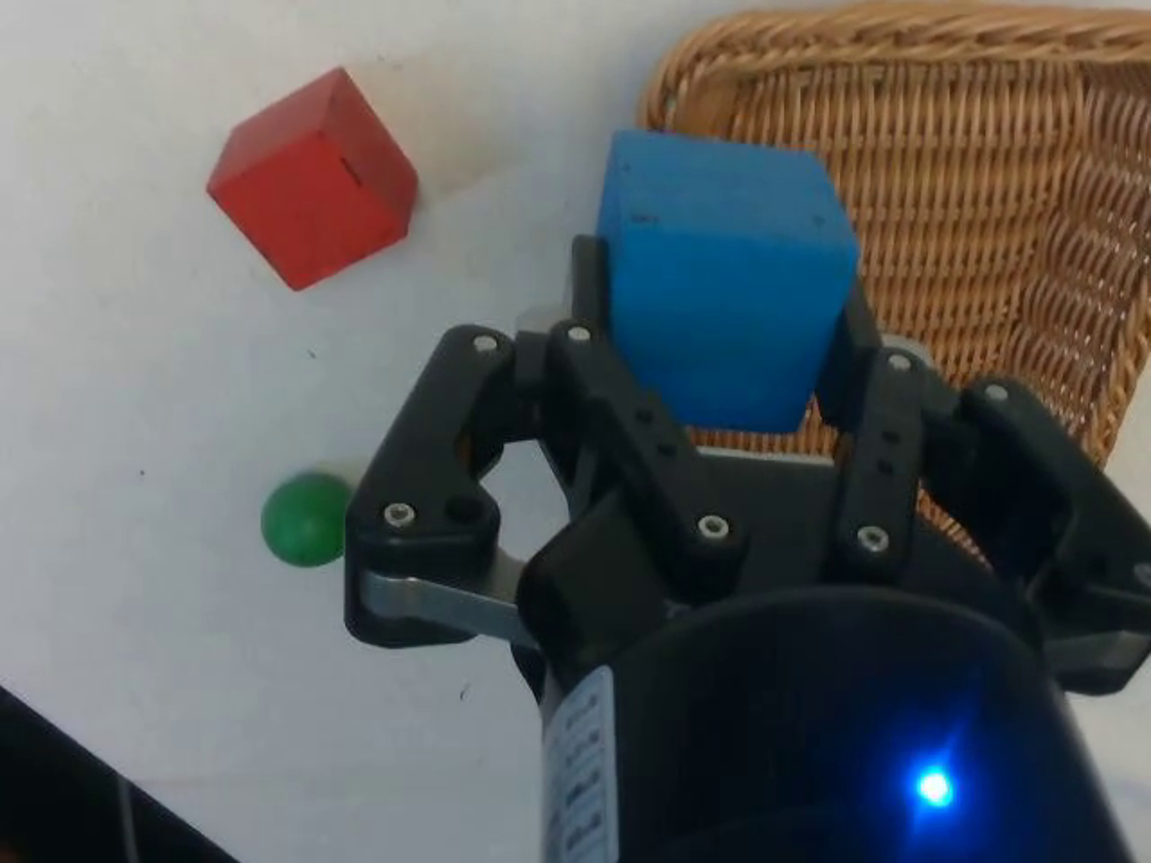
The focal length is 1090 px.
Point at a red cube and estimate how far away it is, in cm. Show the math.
Position in the image: (313, 178)
Opposite edges: (264, 112), (365, 256)
Size in the image = sqrt((365 - 264)^2 + (256 - 112)^2) = 176 px
Real size ≈ 6.4 cm
Distance from the camera = focal length * real size / size in the image = 1090 * 6.4 / 176 = 39.6 cm
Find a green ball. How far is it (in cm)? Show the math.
Position in the image: (301, 520)
Opposite edges: (297, 566), (310, 473)
Size in the image = sqrt((310 - 297)^2 + (566 - 473)^2) = 94 px
Real size ≈ 4.3 cm
Distance from the camera = focal length * real size / size in the image = 1090 * 4.3 / 94 = 49.9 cm
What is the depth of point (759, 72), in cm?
38.3
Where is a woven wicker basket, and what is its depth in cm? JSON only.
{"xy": [981, 133], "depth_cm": 39.9}
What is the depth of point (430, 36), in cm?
38.9
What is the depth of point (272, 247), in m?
0.387
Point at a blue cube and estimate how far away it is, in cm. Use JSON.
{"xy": [738, 295], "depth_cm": 20.1}
